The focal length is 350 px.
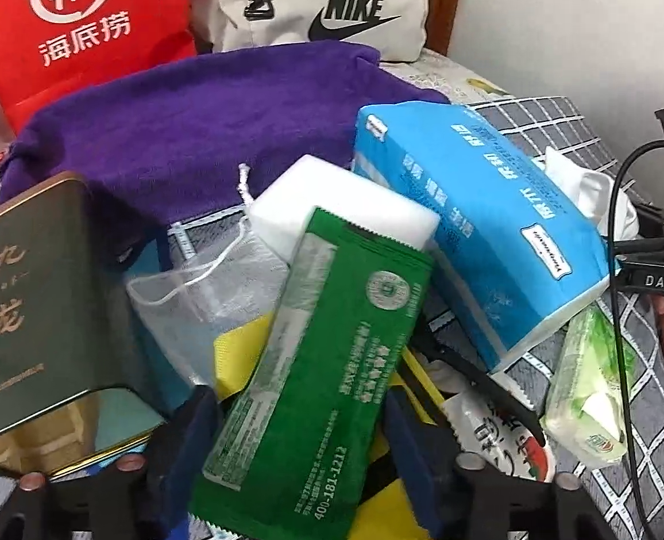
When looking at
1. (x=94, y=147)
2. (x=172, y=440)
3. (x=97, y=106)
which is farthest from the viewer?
(x=97, y=106)

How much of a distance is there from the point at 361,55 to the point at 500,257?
29.0 centimetres

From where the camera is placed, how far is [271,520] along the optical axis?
8.6 cm

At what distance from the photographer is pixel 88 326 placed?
0.291ft

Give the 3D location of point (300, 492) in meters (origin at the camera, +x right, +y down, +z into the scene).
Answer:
(-0.008, 0.067, 0.091)

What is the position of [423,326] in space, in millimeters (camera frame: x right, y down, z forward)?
(45, 27, 167)

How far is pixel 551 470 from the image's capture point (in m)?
0.122

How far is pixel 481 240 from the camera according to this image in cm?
14.3

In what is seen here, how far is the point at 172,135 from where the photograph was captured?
25.2cm

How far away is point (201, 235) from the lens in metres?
0.190

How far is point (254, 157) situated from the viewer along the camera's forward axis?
0.191 m

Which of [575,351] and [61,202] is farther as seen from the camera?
[575,351]

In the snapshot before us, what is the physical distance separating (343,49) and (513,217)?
0.296 meters

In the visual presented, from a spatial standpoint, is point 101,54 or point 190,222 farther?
point 101,54

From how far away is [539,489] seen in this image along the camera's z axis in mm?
61

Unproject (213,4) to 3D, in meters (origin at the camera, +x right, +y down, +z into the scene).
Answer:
(-0.123, -0.308, 0.302)

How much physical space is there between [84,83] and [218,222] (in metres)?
0.260

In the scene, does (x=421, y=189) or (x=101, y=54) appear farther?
(x=101, y=54)

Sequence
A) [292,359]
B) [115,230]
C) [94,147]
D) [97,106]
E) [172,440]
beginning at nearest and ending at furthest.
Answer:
1. [172,440]
2. [292,359]
3. [115,230]
4. [94,147]
5. [97,106]

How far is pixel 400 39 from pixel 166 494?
52.4cm

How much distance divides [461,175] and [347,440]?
0.129 metres

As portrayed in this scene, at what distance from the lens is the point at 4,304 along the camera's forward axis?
8.5cm

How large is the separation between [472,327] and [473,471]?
0.106m
